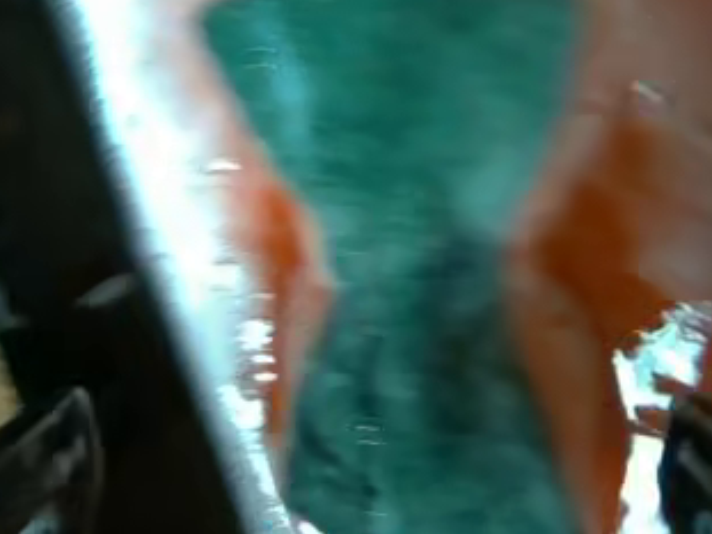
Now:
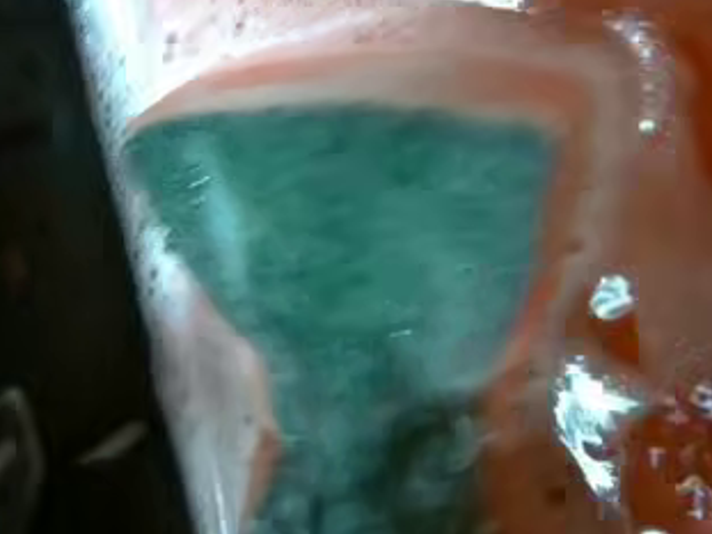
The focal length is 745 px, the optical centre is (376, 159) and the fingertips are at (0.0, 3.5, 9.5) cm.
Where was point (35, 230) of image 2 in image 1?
[21, 96]
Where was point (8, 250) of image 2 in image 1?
[3, 112]
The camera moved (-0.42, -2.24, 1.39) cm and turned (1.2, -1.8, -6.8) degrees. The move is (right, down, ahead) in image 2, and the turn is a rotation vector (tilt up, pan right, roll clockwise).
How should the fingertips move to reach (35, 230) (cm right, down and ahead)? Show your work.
Same point in image 1: (21, 96)
Lens distortion: small
Without the rotation = (21, 96) rotated by (-1.2, 1.8, 6.8) degrees = (59, 73)
Disparity in y = 73 - 230 = -157 px
Pixels from centre = 73 - 159 = -86 px
Depth = (focal length * move down - pixels from centre * move ahead) / disparity = (745 * (-2.24) - (-86) * 1.39) / (-157) = (-1668.8 - (-119.54)) / (-157) = -1549.26 / (-157) = 9.9 cm
Right of the camera = (x - centre x) * depth / focal length = (35 - 376) * 9.9 / 745 = -4.5 cm
Down from the camera = (y - centre y) * depth / focal length = (230 - 159) * 9.9 / 745 = 0.9 cm
From the fingertips = (right, down, depth) - fingertips = (-4.5, 0.9, 9.9) - (0.0, 3.5, 9.5) = (-4.5, -2.6, 0.4) cm
Between the fingers? no
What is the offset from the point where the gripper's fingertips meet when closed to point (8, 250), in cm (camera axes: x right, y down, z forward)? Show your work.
Same point in image 1: (3, 112)
Lens distortion: small
Without the rotation = (3, 112) rotated by (-1.2, 1.8, 6.8) degrees = (39, 86)
Disparity in y = 86 - 250 = -164 px
Pixels from centre = 86 - 159 = -73 px
Depth = (focal length * move down - pixels from centre * move ahead) / disparity = (745 * (-2.24) - (-73) * 1.39) / (-164) = (-1668.8 - (-101.47)) / (-164) = -1567.33 / (-164) = 9.6 cm
Right of the camera = (x - centre x) * depth / focal length = (8 - 376) * 9.6 / 745 = -4.7 cm
Down from the camera = (y - centre y) * depth / focal length = (250 - 159) * 9.6 / 745 = 1.2 cm
From the fingertips = (right, down, depth) - fingertips = (-4.7, 1.2, 9.6) - (0.0, 3.5, 9.5) = (-4.7, -2.3, 0.1) cm
Between the fingers? no
